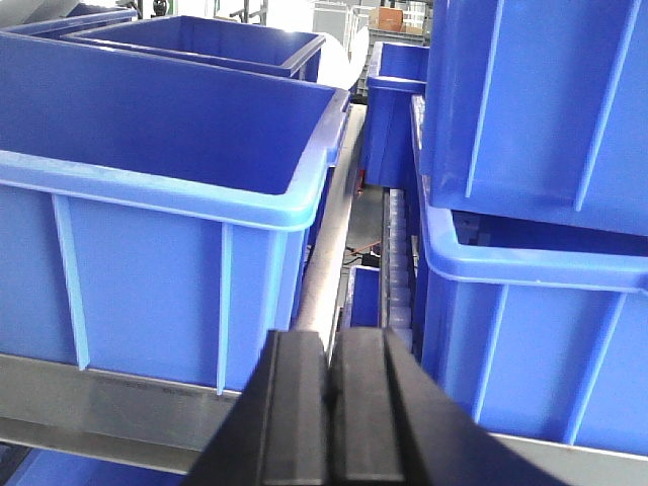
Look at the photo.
Let me know the depth of point (248,129). In cm, please. Answer: 58.5
Tell me how far into the scene point (29,336) sits, measured from the camera. In cm, please. Answer: 34.3
Compute the depth of point (43,236) in camera coordinates. In cm, please. Answer: 30.3
